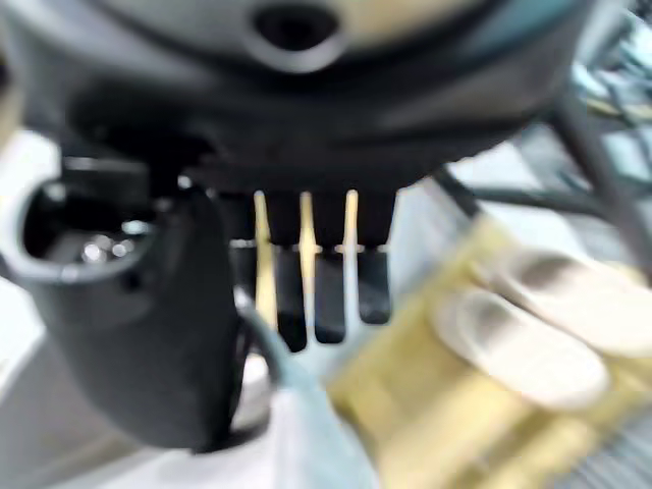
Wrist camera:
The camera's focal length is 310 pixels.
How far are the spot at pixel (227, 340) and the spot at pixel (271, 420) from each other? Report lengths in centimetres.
About 2.4 centimetres.
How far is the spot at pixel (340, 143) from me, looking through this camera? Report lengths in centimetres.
About 5.6 centimetres.
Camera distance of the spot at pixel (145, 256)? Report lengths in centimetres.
About 4.8 centimetres.
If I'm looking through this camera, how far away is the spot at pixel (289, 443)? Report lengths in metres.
About 0.066 metres.
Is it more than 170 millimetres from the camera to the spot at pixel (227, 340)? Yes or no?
No.
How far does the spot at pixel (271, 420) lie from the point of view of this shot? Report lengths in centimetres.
About 7.6 centimetres.
